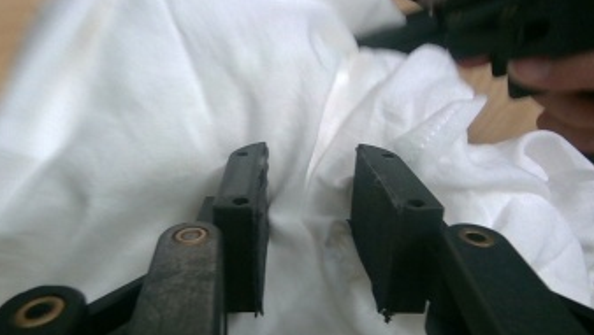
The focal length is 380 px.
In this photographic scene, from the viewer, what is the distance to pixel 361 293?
98 mm

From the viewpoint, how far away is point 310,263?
0.108m

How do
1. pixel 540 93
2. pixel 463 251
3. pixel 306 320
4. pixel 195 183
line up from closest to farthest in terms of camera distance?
1. pixel 463 251
2. pixel 306 320
3. pixel 195 183
4. pixel 540 93

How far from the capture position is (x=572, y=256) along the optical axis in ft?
0.341

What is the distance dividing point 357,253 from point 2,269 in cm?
12.6

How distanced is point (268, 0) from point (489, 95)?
0.815ft

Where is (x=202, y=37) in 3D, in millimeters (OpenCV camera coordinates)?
(-37, -51, 148)

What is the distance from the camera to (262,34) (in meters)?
0.158

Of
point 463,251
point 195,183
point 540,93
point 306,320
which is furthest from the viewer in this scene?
point 540,93

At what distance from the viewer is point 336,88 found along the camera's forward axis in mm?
156

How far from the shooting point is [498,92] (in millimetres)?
346

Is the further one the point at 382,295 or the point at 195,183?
the point at 195,183

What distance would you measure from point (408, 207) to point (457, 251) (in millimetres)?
12

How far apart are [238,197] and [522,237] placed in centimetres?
7.3

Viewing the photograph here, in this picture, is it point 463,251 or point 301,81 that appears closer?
point 463,251

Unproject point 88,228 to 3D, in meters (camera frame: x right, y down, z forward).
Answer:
(-0.073, 0.022, 0.129)

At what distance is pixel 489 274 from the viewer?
0.063 metres

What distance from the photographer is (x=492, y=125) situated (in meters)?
0.310

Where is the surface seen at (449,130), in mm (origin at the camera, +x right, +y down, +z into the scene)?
(48, -12, 123)

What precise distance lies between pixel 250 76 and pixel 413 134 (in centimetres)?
6.6

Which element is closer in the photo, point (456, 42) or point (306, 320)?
point (306, 320)

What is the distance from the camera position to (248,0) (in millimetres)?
162

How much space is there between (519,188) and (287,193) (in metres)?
0.068
